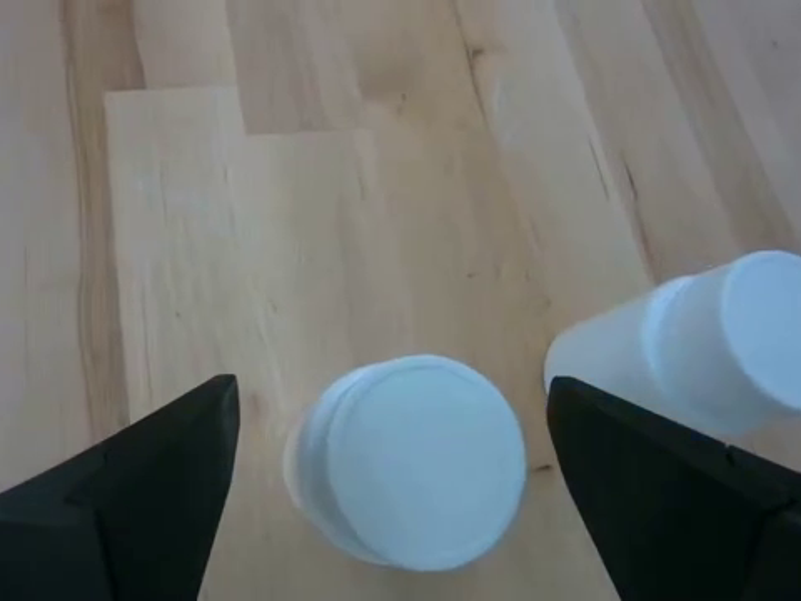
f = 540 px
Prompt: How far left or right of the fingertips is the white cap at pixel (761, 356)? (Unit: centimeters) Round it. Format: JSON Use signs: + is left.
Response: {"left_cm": -7}

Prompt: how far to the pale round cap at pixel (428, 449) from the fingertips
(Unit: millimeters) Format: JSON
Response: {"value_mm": 19}

